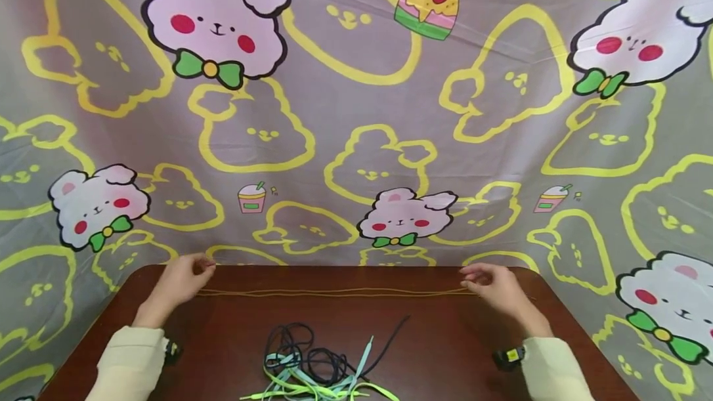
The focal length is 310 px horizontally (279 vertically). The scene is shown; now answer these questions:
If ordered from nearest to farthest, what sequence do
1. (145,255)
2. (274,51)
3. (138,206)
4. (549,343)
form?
(274,51) < (549,343) < (138,206) < (145,255)

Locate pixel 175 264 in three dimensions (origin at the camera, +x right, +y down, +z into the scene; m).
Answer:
(-0.317, 0.124, 0.516)

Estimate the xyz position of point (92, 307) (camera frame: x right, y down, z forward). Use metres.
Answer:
(-0.529, 0.239, 0.578)

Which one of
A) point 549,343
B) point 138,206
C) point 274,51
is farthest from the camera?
point 138,206

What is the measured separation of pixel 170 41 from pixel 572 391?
2.486 ft

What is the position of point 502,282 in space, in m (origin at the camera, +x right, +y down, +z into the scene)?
(0.253, 0.159, 0.562)

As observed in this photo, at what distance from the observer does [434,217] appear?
0.65 meters

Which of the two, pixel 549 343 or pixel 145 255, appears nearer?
pixel 549 343

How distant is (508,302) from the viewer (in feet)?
1.76

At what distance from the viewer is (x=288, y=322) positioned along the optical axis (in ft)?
1.98

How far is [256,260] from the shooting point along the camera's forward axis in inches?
29.35

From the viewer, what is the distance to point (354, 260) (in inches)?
30.11

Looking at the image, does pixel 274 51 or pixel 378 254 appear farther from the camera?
pixel 378 254

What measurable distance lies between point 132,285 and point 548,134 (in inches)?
36.62

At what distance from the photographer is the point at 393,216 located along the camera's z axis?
653 mm

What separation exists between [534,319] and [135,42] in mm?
753

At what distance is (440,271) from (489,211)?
0.24 meters

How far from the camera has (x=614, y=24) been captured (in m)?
0.47

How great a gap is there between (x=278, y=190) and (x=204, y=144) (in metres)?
0.17

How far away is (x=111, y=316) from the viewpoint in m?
0.61

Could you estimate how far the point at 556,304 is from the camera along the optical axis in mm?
708

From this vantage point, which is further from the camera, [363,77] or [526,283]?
[526,283]

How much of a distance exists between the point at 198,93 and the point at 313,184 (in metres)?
0.25
